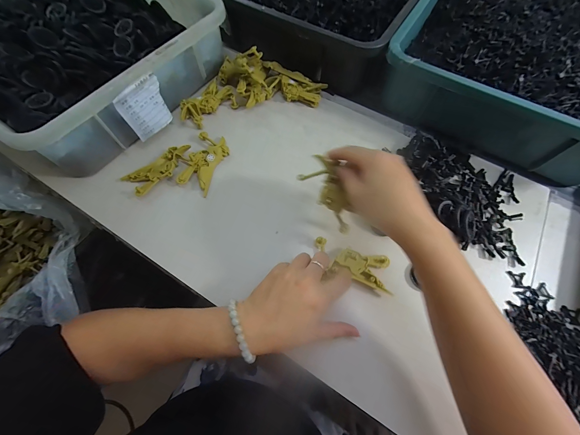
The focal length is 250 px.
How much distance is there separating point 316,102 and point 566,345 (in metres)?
0.458

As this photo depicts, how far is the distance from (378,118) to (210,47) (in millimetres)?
308

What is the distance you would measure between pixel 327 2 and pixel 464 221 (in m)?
0.458

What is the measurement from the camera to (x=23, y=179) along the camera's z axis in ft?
1.576

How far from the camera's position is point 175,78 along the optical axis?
0.393 meters

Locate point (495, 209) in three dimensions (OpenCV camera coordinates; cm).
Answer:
(29.1, -1.2, 35.5)

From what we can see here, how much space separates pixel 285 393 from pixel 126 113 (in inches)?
19.62

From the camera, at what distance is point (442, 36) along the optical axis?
433 millimetres

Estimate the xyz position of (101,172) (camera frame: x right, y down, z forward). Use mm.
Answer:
(-289, -68, 383)

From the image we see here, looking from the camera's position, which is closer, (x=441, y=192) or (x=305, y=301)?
(x=305, y=301)

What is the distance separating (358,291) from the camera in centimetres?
30.8

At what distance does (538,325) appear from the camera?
0.291 m

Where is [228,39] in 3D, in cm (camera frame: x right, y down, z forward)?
(-11.9, -34.4, 48.2)

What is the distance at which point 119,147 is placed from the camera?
38.7cm

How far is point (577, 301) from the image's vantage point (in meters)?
0.307

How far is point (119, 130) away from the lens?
1.184 ft

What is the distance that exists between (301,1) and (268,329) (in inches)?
21.64

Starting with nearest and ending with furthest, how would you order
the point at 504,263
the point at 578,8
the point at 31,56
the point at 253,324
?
the point at 253,324 → the point at 504,263 → the point at 31,56 → the point at 578,8

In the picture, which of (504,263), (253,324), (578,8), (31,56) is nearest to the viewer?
(253,324)

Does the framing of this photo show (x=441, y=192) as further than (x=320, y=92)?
No

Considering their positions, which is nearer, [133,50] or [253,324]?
[253,324]

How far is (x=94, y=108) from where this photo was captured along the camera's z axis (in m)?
0.309

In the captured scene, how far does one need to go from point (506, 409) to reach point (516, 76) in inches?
17.83
